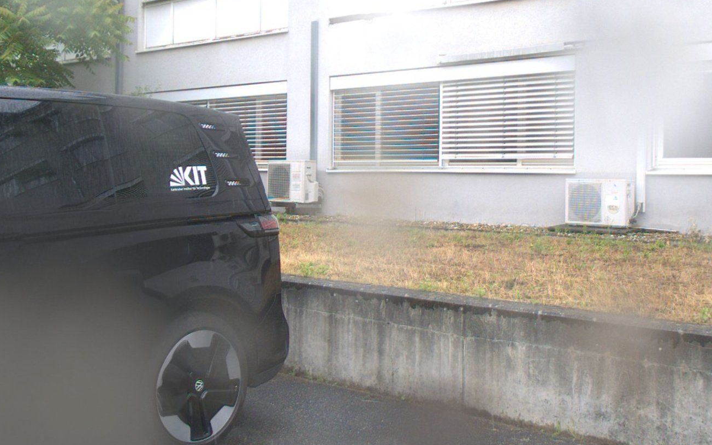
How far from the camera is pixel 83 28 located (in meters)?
13.7

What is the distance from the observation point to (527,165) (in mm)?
11675

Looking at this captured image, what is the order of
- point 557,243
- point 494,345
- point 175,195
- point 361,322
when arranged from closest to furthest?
point 175,195, point 494,345, point 361,322, point 557,243

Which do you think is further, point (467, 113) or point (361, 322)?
point (467, 113)

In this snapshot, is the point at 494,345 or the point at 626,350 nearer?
the point at 626,350

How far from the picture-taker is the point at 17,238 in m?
3.94

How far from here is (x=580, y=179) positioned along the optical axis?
10629 millimetres

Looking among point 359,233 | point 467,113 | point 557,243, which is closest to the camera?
point 557,243

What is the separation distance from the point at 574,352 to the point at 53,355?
9.42 ft

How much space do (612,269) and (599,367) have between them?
104 inches

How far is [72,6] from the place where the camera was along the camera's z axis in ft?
45.6

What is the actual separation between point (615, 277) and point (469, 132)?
6.03m

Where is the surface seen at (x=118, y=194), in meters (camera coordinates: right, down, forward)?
(-1.17, -0.13, 4.33)

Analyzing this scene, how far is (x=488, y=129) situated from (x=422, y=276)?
5496mm

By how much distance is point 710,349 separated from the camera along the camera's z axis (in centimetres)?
461

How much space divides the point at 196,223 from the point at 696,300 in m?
3.12

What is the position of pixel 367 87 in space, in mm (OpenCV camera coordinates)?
(179, -1970, 13429)

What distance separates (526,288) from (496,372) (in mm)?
944

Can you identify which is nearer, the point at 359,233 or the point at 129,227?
the point at 129,227

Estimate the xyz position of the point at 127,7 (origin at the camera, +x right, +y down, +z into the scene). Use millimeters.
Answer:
(-4588, -4114, 17492)

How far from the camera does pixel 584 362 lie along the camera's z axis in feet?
16.7

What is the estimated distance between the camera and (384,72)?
13.1 m

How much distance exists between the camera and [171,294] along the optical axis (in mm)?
4522
